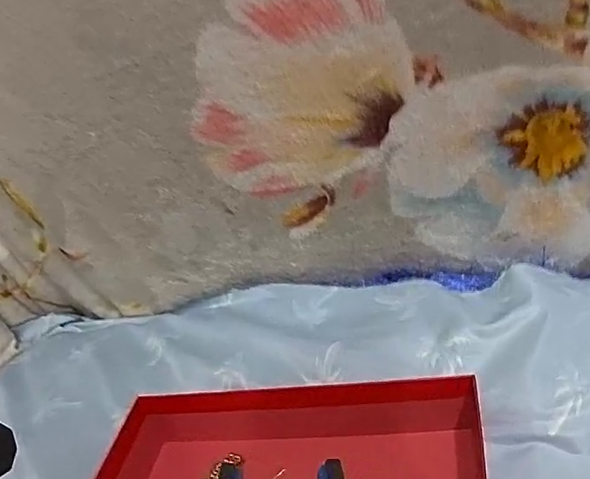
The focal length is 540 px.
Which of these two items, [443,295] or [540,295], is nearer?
[540,295]

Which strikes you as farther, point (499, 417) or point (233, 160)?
point (233, 160)

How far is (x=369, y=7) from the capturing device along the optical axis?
0.326 meters

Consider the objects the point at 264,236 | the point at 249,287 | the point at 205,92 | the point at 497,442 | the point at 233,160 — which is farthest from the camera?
the point at 249,287

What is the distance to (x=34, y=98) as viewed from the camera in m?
0.422

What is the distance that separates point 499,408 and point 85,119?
391 mm

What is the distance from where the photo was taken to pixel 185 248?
1.657 feet

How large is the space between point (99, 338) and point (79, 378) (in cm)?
6.3

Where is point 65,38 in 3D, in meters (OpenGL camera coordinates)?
(-0.176, 0.166, -0.381)

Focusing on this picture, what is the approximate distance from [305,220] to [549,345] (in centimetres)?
22.0

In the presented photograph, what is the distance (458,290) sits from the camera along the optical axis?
424 millimetres

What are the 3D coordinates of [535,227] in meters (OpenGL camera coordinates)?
(0.189, 0.016, -0.400)

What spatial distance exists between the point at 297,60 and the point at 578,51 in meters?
0.188

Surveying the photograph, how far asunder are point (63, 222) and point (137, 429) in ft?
0.803

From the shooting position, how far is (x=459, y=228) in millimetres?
422

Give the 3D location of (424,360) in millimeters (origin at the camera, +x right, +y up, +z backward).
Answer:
(91, -83, -365)

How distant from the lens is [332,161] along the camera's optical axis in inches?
16.21

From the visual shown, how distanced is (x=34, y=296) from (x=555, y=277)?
21.93 inches

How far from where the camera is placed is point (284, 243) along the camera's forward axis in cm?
47.7

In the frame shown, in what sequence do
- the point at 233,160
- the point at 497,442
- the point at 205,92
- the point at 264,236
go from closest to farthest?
1. the point at 497,442
2. the point at 205,92
3. the point at 233,160
4. the point at 264,236

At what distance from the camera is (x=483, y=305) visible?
1.284ft

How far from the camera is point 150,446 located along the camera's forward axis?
0.371 meters

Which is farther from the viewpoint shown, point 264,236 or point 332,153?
point 264,236
